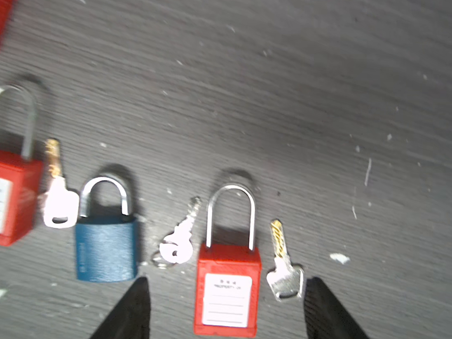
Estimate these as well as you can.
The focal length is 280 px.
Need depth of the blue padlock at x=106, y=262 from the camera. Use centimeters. about 16.8 centimeters
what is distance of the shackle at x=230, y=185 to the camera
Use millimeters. about 178 millimeters
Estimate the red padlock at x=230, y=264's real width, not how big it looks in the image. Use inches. about 1.5 inches
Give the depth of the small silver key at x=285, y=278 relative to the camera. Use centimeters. about 18.4 centimeters
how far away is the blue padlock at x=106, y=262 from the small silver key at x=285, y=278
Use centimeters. about 11.4 centimeters
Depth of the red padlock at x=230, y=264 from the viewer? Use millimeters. about 163 millimeters
